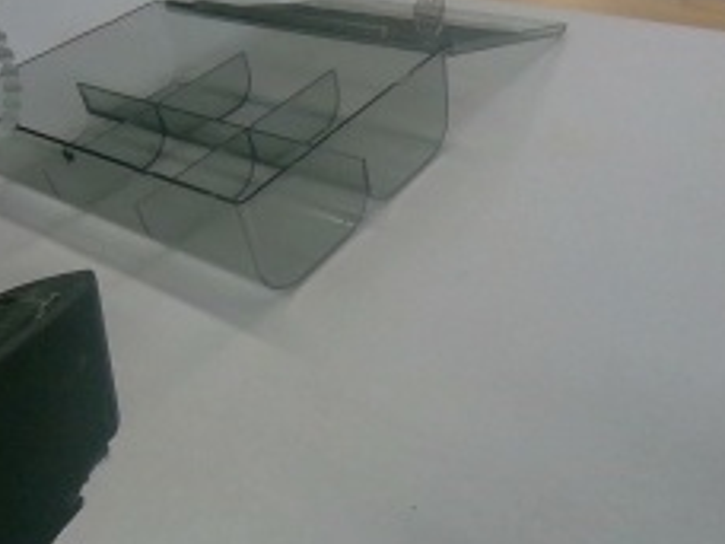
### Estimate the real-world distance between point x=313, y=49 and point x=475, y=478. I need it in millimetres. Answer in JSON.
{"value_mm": 223}

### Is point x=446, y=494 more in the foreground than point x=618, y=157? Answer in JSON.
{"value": true}

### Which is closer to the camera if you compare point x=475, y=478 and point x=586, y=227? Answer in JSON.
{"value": "point x=475, y=478"}

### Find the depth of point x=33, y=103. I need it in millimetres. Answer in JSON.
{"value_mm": 337}

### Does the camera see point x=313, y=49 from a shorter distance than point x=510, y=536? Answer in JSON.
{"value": false}

